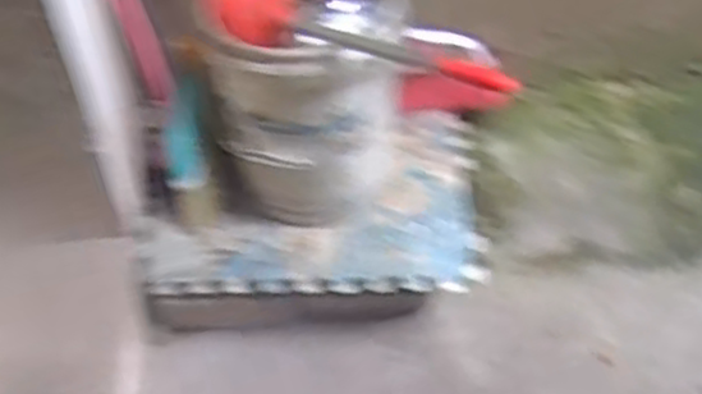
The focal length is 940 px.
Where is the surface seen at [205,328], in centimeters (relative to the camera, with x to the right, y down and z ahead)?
(-25.2, 22.7, 162.1)

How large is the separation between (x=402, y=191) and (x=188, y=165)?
0.36 m

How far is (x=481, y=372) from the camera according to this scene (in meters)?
1.57

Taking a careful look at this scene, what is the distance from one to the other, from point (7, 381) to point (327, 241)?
54.4 cm

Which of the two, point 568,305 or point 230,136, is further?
point 568,305

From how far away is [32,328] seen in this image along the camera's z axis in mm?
1446

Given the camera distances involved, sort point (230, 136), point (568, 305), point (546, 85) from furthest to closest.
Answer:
point (546, 85)
point (568, 305)
point (230, 136)

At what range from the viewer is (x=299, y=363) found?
1652 mm

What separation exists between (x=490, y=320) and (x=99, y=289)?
67.0 cm

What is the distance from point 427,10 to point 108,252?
75.5 centimetres

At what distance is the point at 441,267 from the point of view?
1.52 m

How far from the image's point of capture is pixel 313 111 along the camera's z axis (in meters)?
1.41

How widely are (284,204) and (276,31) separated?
30.6 centimetres

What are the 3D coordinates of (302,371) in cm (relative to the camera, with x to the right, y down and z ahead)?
(-8.5, 30.5, 164.7)

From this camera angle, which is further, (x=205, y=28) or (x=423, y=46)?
(x=423, y=46)

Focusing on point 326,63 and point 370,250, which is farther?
point 370,250

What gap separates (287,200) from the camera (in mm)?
1560

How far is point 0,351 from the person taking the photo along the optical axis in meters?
1.41

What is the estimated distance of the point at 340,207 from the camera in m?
1.53

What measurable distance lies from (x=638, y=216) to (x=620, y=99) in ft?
0.81

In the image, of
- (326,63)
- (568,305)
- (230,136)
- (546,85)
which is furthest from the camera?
(546,85)

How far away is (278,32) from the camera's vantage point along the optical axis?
55.10 inches

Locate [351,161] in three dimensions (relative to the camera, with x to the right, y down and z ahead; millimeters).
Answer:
(0, -56, 1487)
